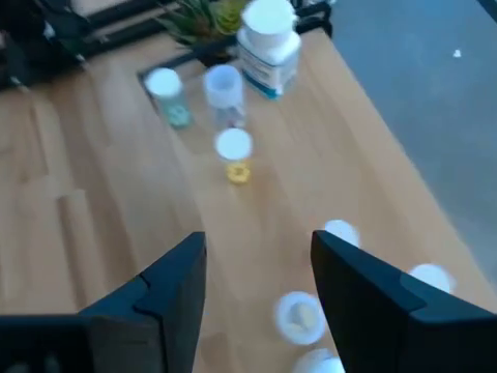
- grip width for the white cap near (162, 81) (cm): 3.0
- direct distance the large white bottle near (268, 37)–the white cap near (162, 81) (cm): 9.3
